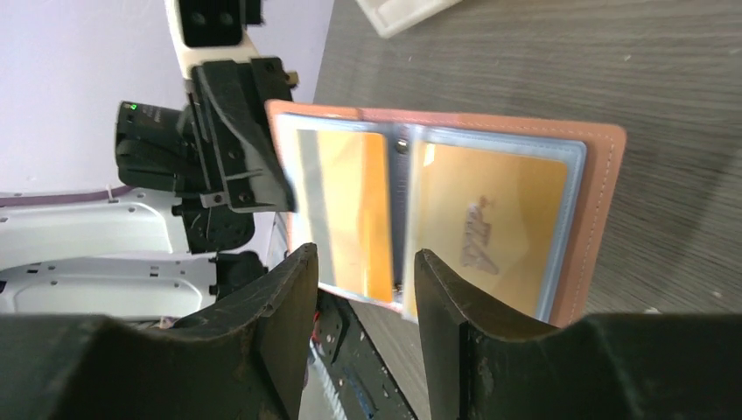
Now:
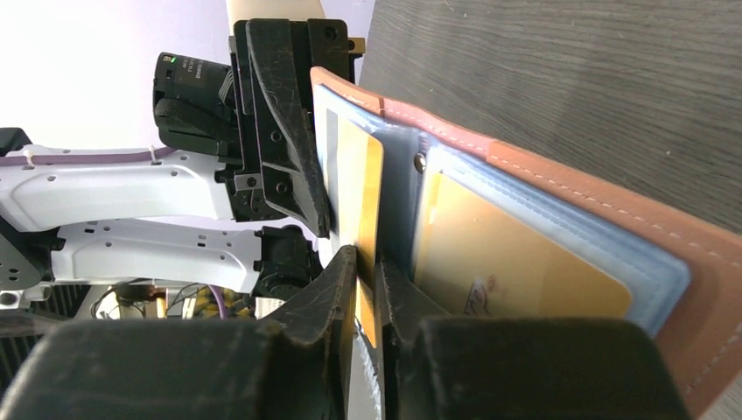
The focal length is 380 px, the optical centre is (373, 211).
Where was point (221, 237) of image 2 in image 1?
[175, 266]
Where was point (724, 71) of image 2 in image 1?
[599, 91]
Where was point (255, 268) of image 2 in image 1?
[211, 292]
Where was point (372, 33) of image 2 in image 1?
[322, 76]
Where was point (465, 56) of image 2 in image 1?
[412, 91]
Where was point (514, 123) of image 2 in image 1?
hidden
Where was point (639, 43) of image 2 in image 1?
[544, 74]
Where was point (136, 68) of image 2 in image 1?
[81, 101]
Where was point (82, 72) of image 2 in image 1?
[18, 102]
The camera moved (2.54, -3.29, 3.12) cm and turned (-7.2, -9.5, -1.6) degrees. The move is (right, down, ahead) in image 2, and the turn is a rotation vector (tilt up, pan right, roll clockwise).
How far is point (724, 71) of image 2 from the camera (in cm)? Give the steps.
Match in image 1: (599, 91)
Lens distortion: small
Corrected for the turn = (599, 91) rotated by (7.2, 9.5, 1.6) degrees = (715, 25)
Parallax in y = 25 - 71 = -46 px
Pixels from centre = 25 - 211 = -186 px
Depth = (focal length · move down - pixels from centre · move ahead) / parallax = (380 · (-3.29) - (-186) · 3.12) / (-46) = (-1250.2 - (-580.32)) / (-46) = -669.88 / (-46) = 14.6 cm
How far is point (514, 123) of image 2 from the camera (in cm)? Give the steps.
Match in image 1: hidden, so can't triangulate
Estimated depth ≈ 25.3 cm
